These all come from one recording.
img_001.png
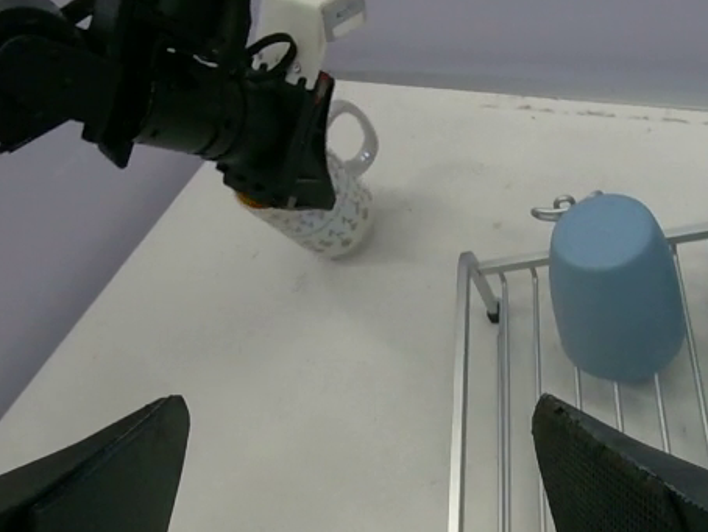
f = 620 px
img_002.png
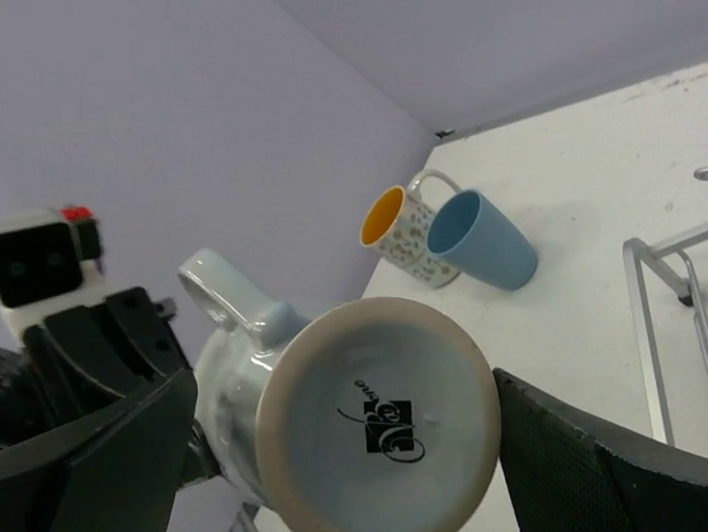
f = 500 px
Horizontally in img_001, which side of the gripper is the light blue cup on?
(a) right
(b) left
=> (a) right
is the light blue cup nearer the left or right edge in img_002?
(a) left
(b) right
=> (b) right
